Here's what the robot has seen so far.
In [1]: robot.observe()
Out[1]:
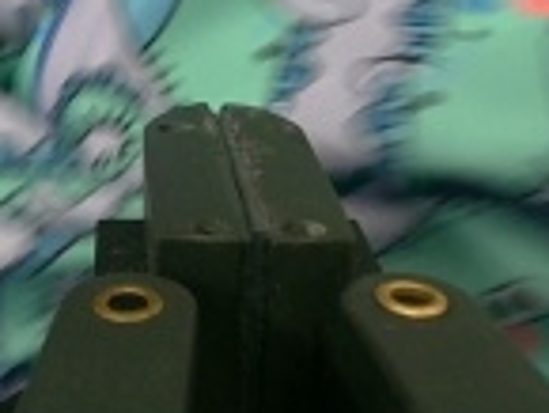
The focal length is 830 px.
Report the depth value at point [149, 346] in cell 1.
2.7 inches
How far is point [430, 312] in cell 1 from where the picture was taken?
3.1 inches
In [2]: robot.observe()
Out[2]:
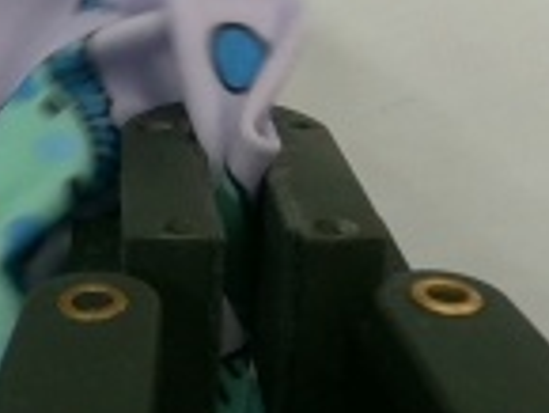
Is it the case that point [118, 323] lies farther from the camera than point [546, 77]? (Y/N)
N
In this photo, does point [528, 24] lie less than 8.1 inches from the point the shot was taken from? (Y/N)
Y
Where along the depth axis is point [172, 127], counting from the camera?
4.0 inches
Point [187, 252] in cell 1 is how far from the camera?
3.2 inches
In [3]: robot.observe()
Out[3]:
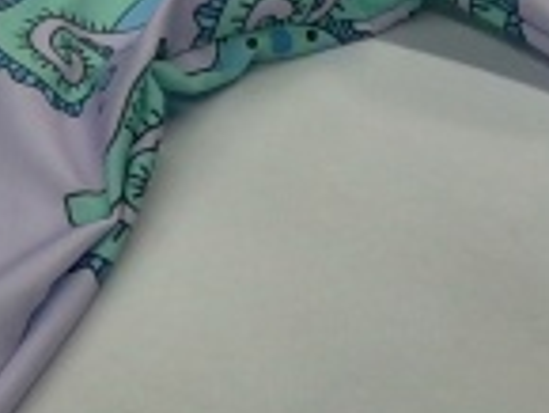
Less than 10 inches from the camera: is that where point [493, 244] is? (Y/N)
Y
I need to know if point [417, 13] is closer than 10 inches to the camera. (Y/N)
Y
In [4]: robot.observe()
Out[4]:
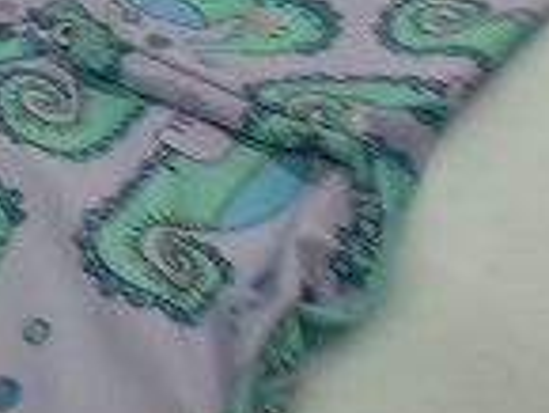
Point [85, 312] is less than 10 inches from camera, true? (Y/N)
Y
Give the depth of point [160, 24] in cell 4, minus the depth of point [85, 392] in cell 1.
8.4 inches
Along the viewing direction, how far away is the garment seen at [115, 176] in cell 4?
8.9 inches
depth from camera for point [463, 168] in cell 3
7.0 inches
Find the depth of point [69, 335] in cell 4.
7.4 inches
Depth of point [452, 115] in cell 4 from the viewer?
10.2 inches
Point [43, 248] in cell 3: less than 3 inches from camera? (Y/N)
N
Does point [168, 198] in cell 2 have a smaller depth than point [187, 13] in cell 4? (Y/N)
Y
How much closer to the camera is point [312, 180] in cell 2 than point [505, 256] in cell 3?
2.9 inches
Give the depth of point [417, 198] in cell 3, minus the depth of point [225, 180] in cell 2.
2.9 inches
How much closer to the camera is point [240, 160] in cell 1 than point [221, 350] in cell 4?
3.4 inches
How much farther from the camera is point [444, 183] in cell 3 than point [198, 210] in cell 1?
3.6 inches
